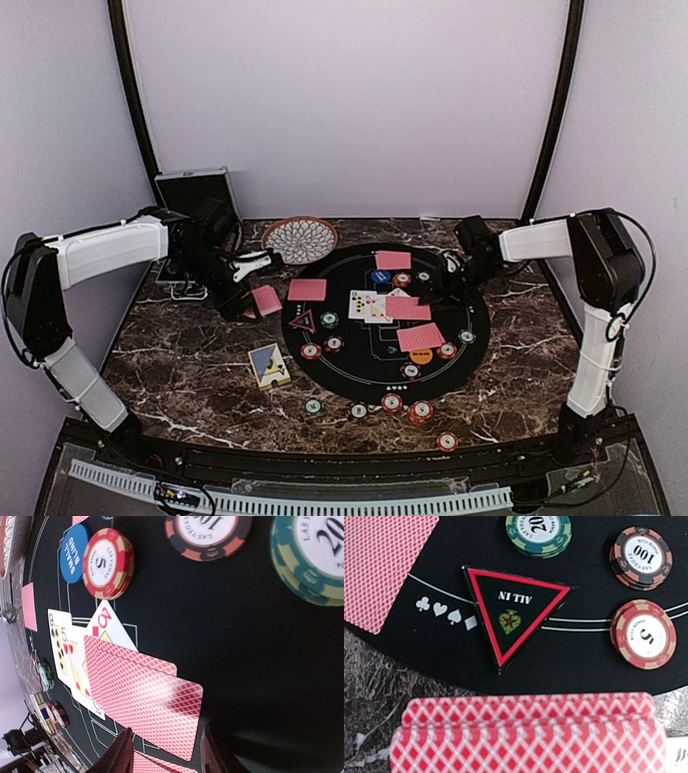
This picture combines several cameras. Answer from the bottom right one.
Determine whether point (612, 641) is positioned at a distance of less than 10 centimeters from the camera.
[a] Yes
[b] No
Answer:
b
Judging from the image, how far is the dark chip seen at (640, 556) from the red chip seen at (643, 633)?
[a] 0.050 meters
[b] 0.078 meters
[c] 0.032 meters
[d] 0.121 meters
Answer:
a
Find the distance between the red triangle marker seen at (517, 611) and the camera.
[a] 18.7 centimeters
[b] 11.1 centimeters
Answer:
a
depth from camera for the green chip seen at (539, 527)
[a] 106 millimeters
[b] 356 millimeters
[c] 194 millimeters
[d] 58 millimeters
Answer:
c
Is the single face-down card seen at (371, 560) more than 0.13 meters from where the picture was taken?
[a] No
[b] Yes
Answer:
b
